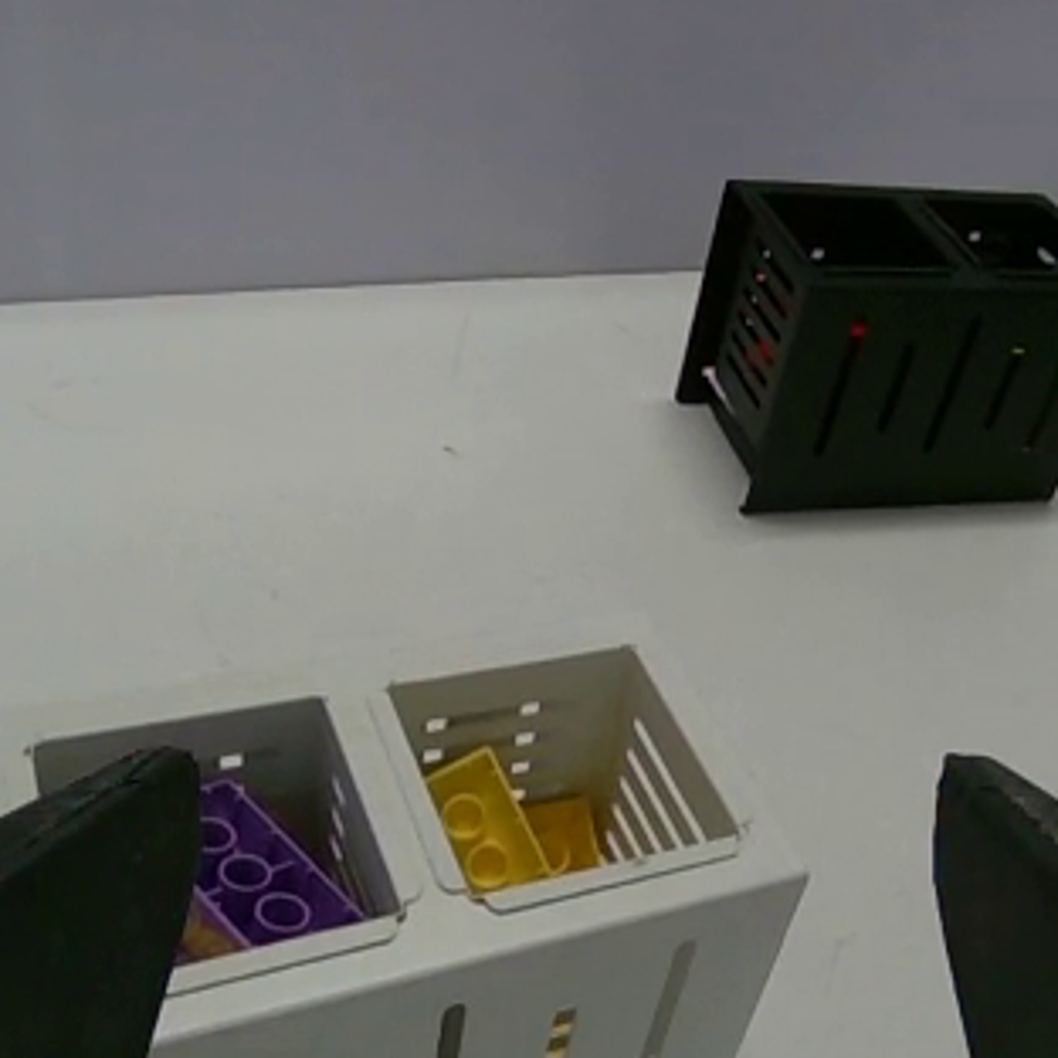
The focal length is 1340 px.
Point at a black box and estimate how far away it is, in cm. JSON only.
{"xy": [893, 344], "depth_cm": 62.7}
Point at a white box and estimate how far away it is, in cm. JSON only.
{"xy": [449, 1039], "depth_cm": 32.3}
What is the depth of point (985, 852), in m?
0.13
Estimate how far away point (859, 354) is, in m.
0.62
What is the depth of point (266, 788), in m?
0.37
